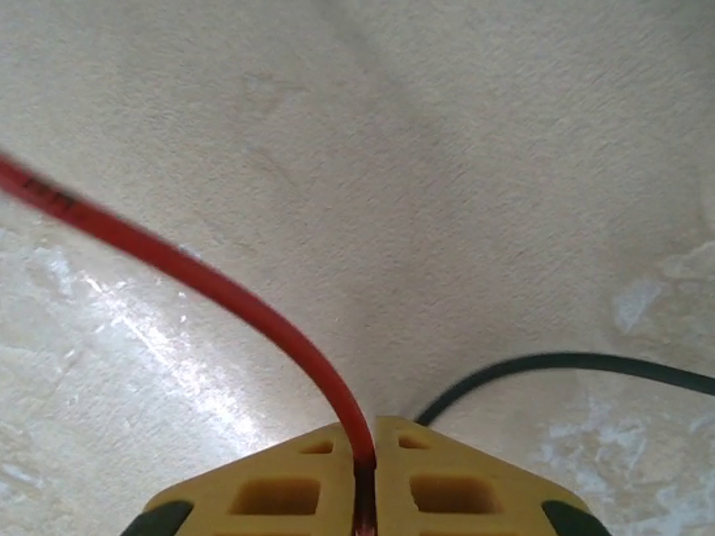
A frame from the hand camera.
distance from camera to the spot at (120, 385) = 11.0 cm
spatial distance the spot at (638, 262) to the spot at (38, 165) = 12.0 cm
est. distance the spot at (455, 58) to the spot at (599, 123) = 3.0 cm
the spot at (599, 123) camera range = 9.5 cm
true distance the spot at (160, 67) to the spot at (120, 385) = 6.5 cm
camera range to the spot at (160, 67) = 9.7 cm
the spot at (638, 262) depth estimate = 10.0 cm
